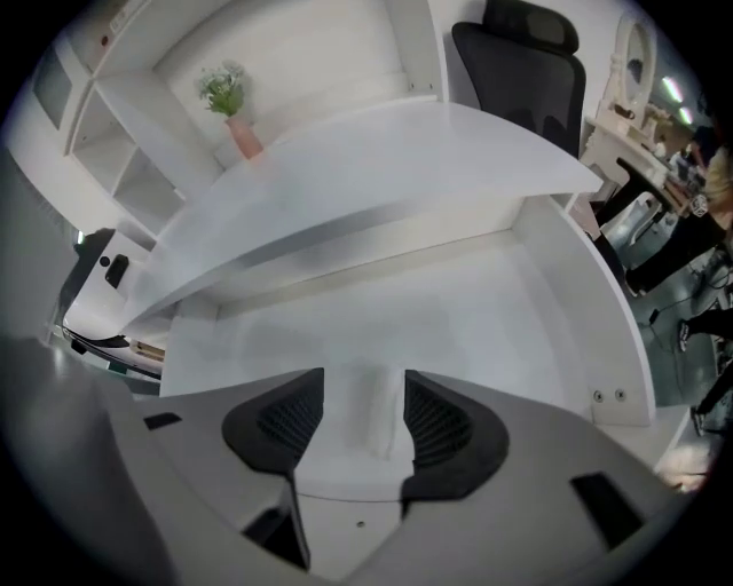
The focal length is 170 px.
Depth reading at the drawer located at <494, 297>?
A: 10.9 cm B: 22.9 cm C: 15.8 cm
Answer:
C
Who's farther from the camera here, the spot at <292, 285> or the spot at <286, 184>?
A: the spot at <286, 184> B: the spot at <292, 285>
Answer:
B
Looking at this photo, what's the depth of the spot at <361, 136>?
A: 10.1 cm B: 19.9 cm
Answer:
B
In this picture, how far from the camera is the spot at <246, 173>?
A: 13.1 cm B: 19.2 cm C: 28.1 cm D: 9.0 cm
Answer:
C
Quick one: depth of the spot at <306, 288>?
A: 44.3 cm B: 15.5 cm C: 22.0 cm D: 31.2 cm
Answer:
C
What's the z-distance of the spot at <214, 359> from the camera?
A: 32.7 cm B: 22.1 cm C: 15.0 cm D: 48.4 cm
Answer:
B
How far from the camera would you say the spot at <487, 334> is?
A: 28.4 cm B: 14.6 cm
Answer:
B
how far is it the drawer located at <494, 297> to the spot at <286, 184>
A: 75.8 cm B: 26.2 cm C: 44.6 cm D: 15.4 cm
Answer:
B
